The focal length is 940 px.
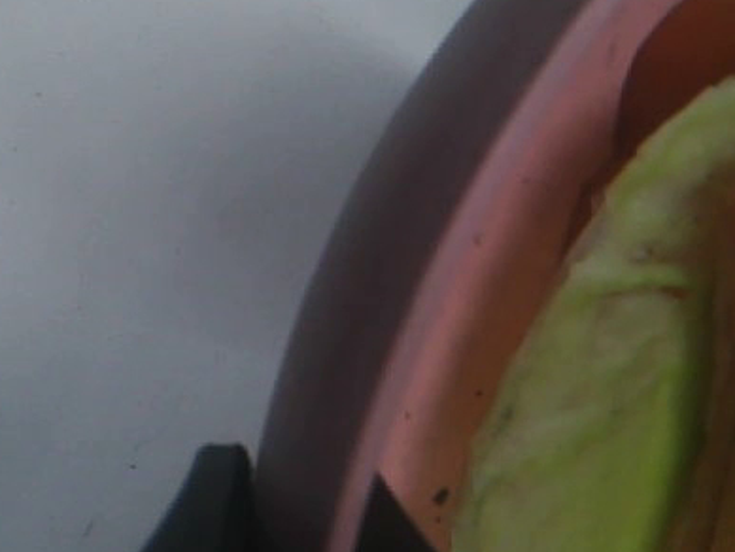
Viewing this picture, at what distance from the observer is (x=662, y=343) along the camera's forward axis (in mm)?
127

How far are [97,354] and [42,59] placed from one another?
0.084 metres

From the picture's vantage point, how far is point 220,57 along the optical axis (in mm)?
263

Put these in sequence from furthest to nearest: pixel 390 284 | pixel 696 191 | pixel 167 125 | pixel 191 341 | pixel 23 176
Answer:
pixel 191 341, pixel 167 125, pixel 23 176, pixel 696 191, pixel 390 284

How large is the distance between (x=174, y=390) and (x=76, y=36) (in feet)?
0.358

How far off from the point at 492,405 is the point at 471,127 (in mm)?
50

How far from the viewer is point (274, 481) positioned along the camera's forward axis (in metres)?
0.095

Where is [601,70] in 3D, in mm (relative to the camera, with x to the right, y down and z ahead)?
(29, -25, 121)

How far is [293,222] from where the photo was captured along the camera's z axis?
295mm

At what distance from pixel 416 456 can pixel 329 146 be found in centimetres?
18.5

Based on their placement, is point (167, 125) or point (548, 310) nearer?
point (548, 310)

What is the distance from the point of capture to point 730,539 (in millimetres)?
128

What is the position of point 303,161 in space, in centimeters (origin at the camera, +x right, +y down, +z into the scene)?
(-2.0, -3.5, 29.0)

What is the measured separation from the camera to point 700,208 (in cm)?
12.3

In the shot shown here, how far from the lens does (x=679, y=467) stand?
0.430ft

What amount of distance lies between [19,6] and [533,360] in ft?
0.547

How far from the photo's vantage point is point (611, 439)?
0.129 meters

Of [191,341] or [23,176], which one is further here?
[191,341]

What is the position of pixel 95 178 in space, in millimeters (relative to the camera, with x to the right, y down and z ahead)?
(-74, -26, 250)

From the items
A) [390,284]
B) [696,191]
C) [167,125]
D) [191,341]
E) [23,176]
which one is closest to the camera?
[390,284]

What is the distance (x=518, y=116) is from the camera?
8.4 cm

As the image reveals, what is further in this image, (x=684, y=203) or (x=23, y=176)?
(x=23, y=176)

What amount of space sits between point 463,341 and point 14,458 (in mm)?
181
